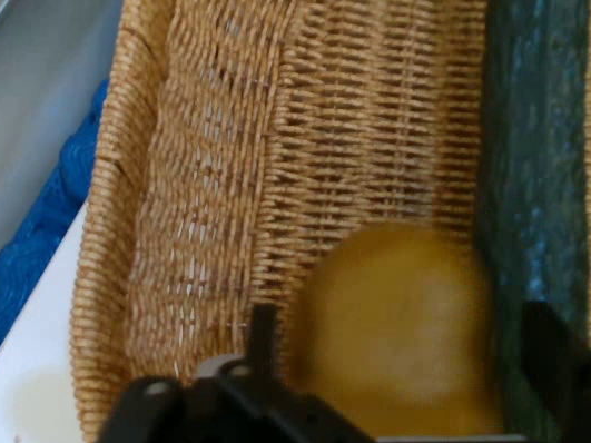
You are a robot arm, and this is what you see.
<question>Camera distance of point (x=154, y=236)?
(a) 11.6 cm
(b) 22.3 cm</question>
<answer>(b) 22.3 cm</answer>
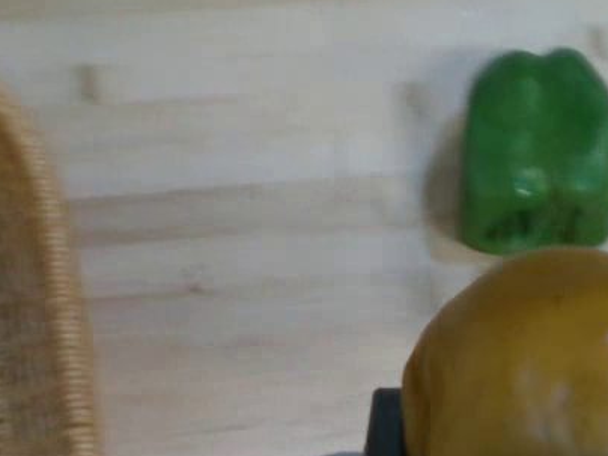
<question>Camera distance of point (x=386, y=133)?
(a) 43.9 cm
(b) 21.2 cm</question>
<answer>(a) 43.9 cm</answer>
